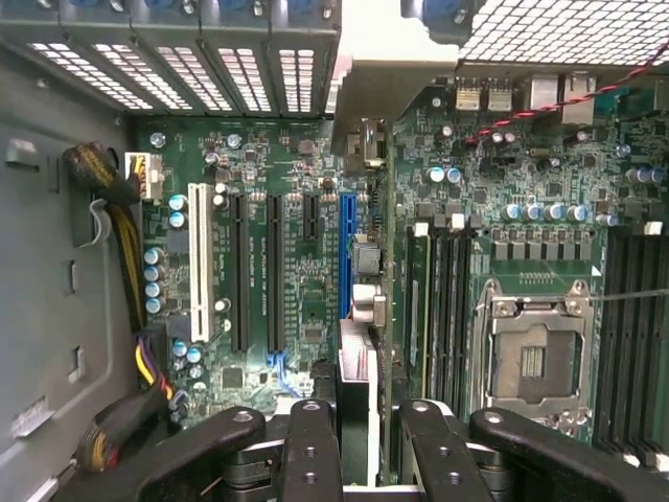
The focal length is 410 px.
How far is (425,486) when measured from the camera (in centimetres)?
7.4

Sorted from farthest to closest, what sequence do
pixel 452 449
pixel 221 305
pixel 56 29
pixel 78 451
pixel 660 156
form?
pixel 660 156
pixel 221 305
pixel 78 451
pixel 56 29
pixel 452 449

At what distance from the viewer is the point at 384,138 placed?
0.127 metres

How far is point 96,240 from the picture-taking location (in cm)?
18.3

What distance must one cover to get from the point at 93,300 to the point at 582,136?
271mm

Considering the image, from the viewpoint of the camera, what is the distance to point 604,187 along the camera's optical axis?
0.804 feet

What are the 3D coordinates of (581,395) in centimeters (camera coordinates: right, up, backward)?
(15.5, -8.7, -25.4)

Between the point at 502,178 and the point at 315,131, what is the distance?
11.2 cm

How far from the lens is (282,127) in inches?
9.04

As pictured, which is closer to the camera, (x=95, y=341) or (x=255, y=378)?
(x=95, y=341)

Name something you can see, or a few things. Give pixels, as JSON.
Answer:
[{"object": "gpu", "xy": [367, 209]}]

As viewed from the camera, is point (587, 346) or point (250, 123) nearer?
point (250, 123)

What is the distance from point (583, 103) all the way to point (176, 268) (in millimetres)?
235

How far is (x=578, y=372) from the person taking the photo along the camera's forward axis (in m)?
0.253

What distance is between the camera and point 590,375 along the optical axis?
0.253m

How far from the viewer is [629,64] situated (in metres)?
0.201

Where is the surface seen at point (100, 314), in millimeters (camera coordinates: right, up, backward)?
(-114, -28, -199)

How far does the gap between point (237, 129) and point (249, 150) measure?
13 millimetres
